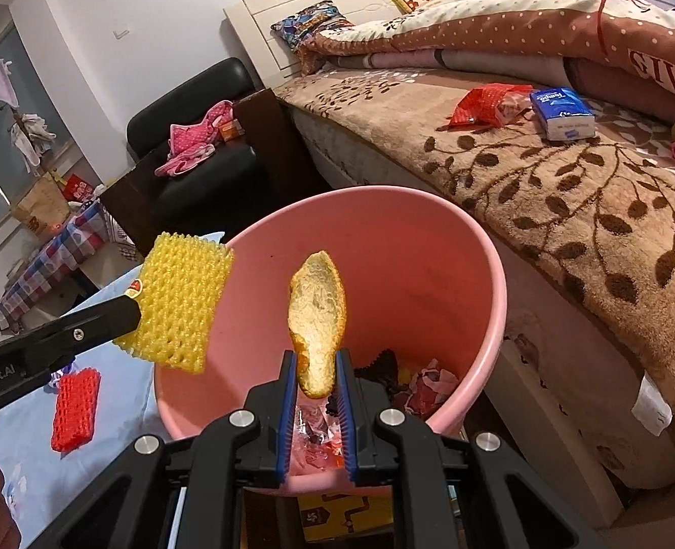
Does the surface at (192, 315) appear closer to the camera than the surface at (53, 302) in this picture?
=> Yes
I need to know: is the surface at (229, 202) over 0.6 m from the camera?
=> Yes
Depth of the surface at (506, 483) from the viewer?
=> 0.05 m
What distance separates the surface at (299, 443) from the camera?
=> 0.27 m
